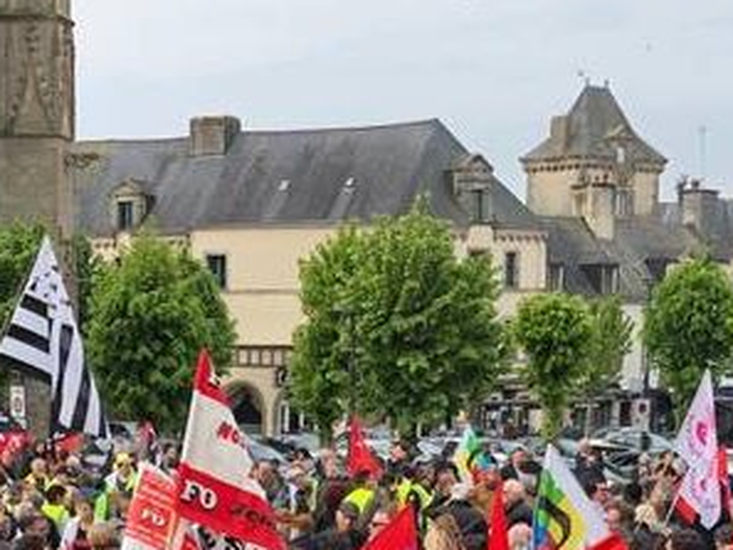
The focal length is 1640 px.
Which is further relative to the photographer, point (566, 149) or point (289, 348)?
point (566, 149)

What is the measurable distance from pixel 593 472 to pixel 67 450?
8028 millimetres

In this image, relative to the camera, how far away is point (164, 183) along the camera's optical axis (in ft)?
199

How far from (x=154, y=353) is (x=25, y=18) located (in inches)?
338

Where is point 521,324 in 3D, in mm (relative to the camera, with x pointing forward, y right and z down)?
(48856, 4534, 1461)

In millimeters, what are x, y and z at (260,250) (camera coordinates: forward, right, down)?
(57239, -3708, -861)

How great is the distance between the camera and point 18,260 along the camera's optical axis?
35.0m

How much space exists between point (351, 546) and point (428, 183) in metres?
44.1

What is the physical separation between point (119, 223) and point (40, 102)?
22156 mm

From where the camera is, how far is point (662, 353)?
187 ft

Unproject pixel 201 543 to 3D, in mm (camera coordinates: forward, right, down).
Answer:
(8773, -889, 1450)

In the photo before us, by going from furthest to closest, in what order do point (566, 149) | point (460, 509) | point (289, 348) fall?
point (566, 149) → point (289, 348) → point (460, 509)

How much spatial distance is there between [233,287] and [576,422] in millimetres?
14331

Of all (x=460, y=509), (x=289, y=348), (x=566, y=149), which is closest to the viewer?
(x=460, y=509)

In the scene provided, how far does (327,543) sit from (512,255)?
45837mm

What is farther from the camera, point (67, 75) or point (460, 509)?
point (67, 75)

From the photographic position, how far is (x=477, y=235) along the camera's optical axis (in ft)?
185

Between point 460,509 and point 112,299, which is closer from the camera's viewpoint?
point 460,509

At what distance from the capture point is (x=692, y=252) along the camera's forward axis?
69087 mm

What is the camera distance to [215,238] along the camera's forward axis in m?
58.0

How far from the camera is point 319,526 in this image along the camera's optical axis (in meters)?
15.2

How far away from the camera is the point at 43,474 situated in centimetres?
1832

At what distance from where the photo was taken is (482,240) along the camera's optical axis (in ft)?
186
